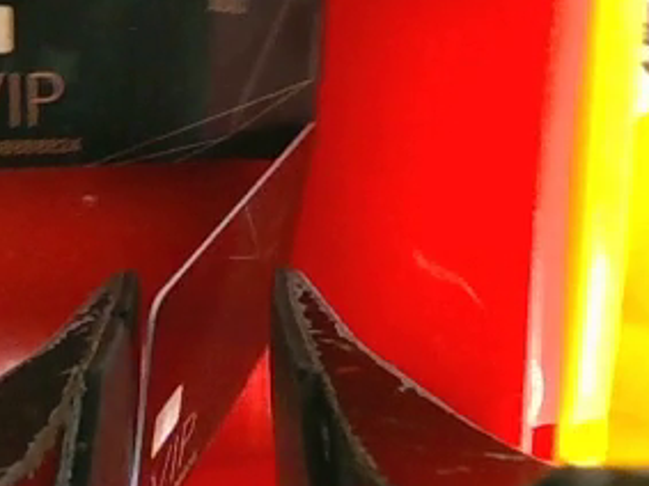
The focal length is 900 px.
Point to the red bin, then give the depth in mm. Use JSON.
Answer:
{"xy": [455, 42], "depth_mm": 168}

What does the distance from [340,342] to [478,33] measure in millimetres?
75

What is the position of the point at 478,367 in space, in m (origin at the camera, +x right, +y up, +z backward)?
(0.027, -0.022, -0.167)

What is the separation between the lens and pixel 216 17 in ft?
0.598

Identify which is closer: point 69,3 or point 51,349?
point 51,349

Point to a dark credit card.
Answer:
[223, 292]

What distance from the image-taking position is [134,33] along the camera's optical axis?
17.2 cm

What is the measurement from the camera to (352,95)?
0.628 feet

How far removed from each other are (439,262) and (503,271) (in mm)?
15

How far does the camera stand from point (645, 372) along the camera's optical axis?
27.9 cm

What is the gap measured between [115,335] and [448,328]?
0.078 m

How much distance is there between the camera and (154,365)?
0.138 meters

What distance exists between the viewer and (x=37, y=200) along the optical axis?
17.9 cm

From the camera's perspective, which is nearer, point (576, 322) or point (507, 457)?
point (507, 457)

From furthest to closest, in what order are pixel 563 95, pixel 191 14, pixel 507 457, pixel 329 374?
1. pixel 191 14
2. pixel 563 95
3. pixel 329 374
4. pixel 507 457

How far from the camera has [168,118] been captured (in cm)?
18.0

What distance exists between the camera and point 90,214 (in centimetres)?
18.6

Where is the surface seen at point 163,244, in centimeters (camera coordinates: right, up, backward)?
(-3.6, 0.0, -19.7)
